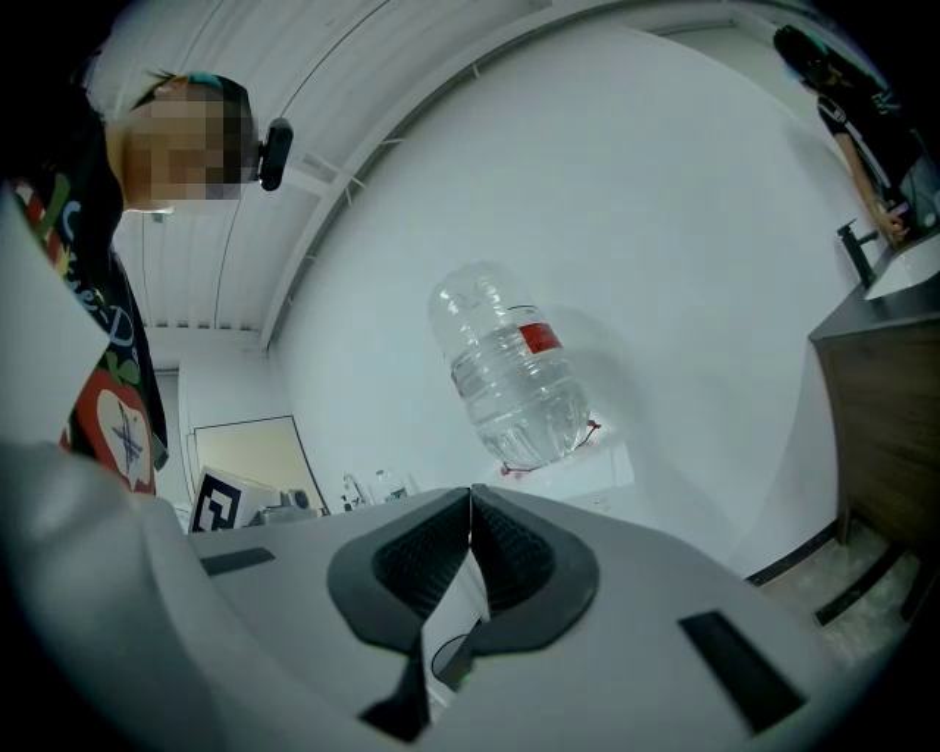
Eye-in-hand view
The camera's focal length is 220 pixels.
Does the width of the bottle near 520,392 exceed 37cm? No.
